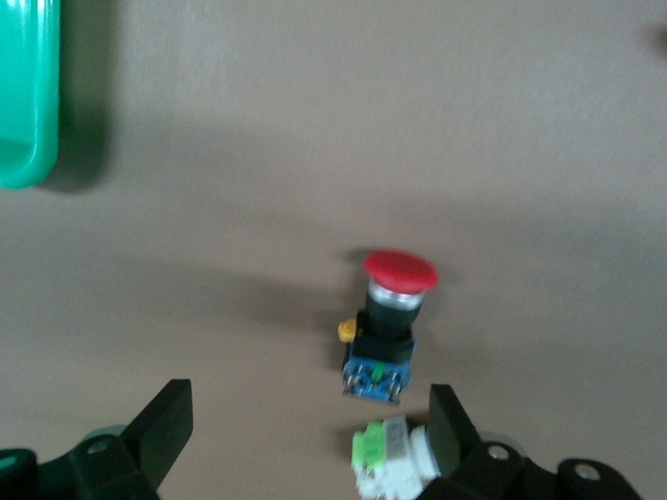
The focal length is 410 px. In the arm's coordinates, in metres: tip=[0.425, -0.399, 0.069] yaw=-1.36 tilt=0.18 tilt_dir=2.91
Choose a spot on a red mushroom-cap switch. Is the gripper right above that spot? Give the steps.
Red mushroom-cap switch: pixel (399, 271)
Going straight down, the gripper lands at: (329, 326)
Error right in the image ≈ 0.039 m
Error up in the image ≈ 0.043 m
Image right, in the arm's axes = (cos(yaw), sin(yaw)) = (cos(-1.36), sin(-1.36)) = (0.209, -0.978)
Image up, in the arm's axes = (-sin(yaw), cos(yaw)) = (0.978, 0.209)
Move = error right × image right + error up × image up = 0.039 × (0.209, -0.978) + 0.043 × (0.978, 0.209) = (0.050, -0.029) m
Goal = tip + move = (0.425, -0.399) + (0.050, -0.029) = (0.475, -0.428) m
Distance to move = √(0.050² + (-0.029)²) = 0.058 m
Lined up (within 0.02 m)? 0.058 ≥ 0.02, so no
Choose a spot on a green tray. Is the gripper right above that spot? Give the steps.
Green tray: pixel (17, 140)
Going straight down, the gripper lands at: (329, 326)
Error right in the image ≈ -0.164 m
Error up in the image ≈ 0.110 m
Image right, in the arm's axes = (cos(yaw), sin(yaw)) = (cos(-1.36), sin(-1.36)) = (0.209, -0.978)
Image up, in the arm's axes = (-sin(yaw), cos(yaw)) = (0.978, 0.209)
Move = error right × image right + error up × image up = -0.164 × (0.209, -0.978) + 0.110 × (0.978, 0.209) = (0.073, 0.183) m
Goal = tip + move = (0.425, -0.399) + (0.073, 0.183) = (0.498, -0.216) m
Distance to move = √(0.073² + 0.183²) = 0.197 m
Lined up (within 0.02 m)? 0.197 ≥ 0.02, so no
